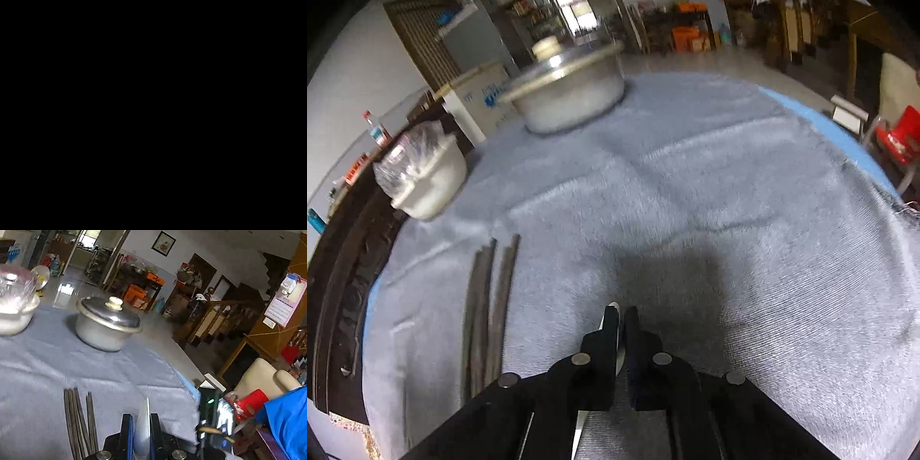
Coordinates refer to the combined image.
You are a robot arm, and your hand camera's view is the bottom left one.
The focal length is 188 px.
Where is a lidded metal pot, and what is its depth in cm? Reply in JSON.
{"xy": [107, 327], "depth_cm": 48.6}
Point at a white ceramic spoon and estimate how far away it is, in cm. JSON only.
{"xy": [143, 430], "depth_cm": 10.8}
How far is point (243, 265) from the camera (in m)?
4.530
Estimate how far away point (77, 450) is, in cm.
25.7
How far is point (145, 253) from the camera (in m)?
4.016
